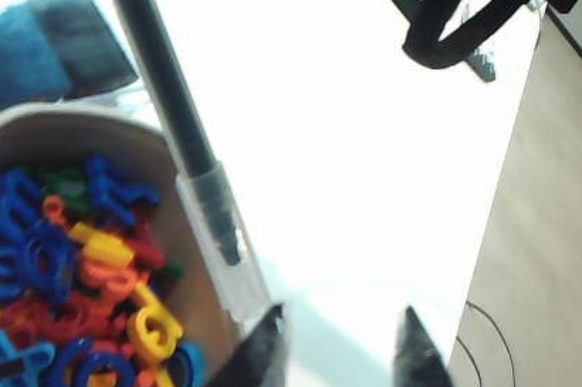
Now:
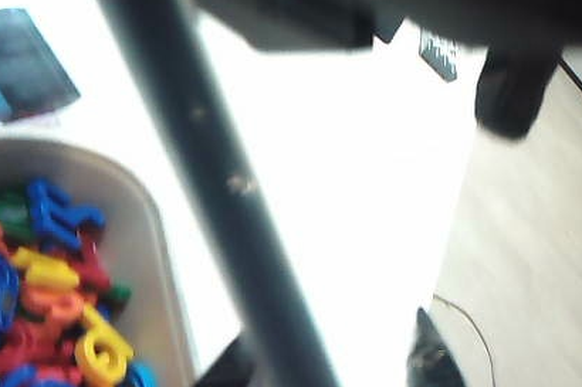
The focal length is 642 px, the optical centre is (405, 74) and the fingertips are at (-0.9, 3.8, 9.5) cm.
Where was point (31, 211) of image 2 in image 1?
[89, 187]
